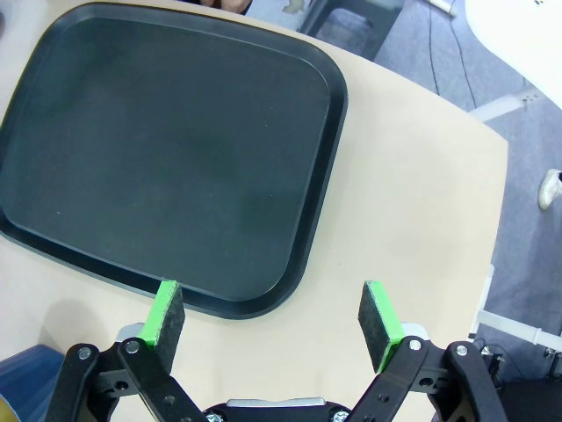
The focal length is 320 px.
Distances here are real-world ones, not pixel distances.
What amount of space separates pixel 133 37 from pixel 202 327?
295mm

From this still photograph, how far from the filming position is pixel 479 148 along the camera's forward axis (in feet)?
1.061

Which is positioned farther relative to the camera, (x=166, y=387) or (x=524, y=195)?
(x=524, y=195)

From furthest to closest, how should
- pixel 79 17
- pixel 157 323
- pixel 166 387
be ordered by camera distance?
pixel 79 17, pixel 157 323, pixel 166 387

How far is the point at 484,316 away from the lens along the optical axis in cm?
114.0

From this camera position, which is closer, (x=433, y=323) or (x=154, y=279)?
(x=154, y=279)

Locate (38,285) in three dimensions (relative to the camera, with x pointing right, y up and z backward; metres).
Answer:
(-0.246, -0.067, -0.248)

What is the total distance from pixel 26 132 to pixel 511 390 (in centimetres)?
215.4

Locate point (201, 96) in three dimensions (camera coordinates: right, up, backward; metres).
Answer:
(-0.074, 0.113, -0.273)

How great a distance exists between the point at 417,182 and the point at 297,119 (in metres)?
0.140

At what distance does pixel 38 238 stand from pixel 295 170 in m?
0.262

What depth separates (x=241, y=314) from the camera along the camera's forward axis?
264 millimetres

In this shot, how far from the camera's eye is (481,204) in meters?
0.323

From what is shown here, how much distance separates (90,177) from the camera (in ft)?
0.842

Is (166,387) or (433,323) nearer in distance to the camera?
(166,387)

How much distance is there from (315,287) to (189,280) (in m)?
0.116

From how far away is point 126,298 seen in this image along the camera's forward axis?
263mm

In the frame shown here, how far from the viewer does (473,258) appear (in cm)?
32.0

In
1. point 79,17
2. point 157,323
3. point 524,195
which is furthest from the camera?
point 524,195

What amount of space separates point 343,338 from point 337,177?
0.516 feet

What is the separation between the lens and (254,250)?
0.912ft

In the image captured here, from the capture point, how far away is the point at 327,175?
0.277 metres

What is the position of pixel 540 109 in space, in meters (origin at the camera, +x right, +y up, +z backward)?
(1.612, 0.679, -1.415)
